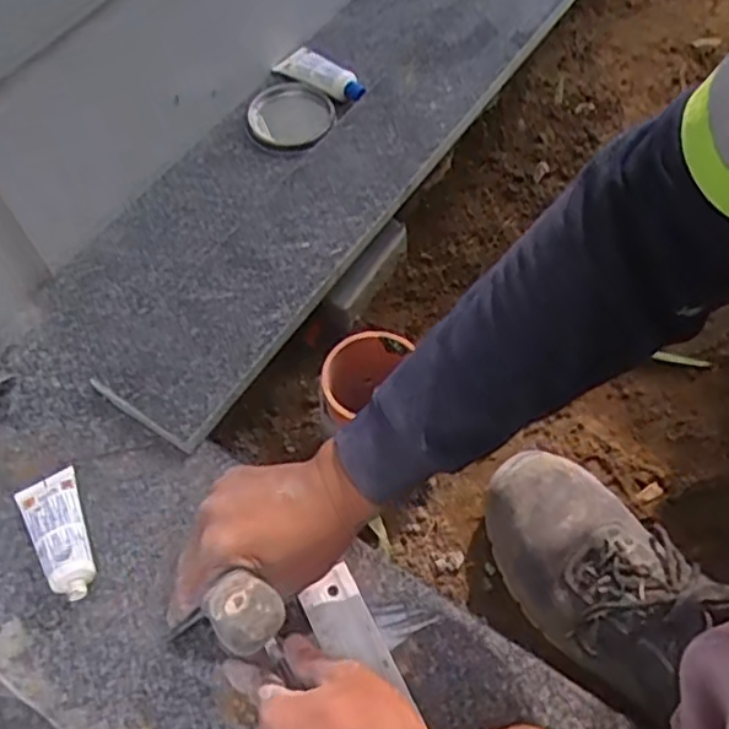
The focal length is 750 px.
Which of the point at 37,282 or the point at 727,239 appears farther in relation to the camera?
the point at 37,282

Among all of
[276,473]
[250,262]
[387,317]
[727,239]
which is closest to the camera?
[727,239]

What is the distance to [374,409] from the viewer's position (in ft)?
1.449

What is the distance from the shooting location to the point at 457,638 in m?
0.511

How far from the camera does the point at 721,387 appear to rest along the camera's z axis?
705 millimetres

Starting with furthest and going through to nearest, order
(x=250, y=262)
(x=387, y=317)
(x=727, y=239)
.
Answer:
(x=387, y=317) → (x=250, y=262) → (x=727, y=239)

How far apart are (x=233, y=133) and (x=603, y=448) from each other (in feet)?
1.556

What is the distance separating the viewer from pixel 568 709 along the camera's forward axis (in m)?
0.488

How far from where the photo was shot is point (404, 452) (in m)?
0.423

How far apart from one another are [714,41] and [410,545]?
2.680 feet

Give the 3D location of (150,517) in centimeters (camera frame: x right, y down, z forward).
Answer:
(-16.0, 11.4, 55.5)

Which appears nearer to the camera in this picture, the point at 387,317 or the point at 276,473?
the point at 276,473

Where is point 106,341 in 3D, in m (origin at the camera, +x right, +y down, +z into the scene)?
(-0.218, -0.019, 0.630)

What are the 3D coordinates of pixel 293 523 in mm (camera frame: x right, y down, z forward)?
(-42, 94, 442)

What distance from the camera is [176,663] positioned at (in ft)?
1.654

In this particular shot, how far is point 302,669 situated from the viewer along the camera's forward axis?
0.455m

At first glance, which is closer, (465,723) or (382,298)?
(465,723)

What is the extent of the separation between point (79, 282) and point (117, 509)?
22.2cm

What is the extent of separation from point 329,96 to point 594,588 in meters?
0.532

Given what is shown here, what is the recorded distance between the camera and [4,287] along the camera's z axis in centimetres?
63.3

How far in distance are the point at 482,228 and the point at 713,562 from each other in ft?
1.316

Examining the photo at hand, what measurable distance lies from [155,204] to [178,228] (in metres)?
0.046

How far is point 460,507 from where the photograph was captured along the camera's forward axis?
0.650m
